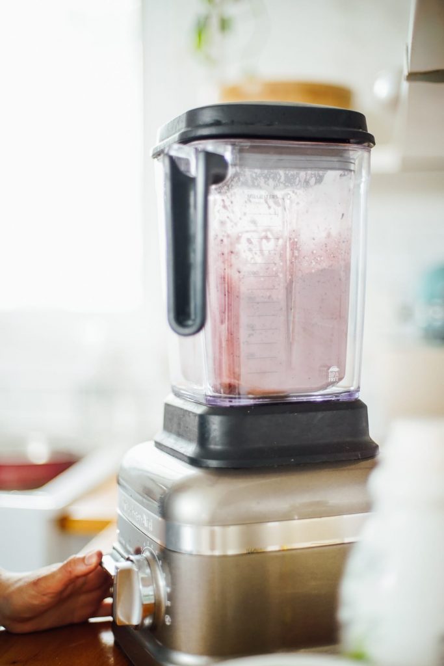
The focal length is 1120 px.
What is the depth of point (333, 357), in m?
0.964
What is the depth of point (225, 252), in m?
0.935
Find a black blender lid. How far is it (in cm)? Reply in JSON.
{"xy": [265, 123], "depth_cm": 89.8}
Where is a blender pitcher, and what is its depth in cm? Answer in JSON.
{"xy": [265, 250], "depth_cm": 93.9}
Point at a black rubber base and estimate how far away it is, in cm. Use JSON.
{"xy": [266, 434], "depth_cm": 91.3}
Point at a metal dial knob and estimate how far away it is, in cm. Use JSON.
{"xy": [139, 590], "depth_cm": 88.6}
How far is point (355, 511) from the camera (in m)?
0.894
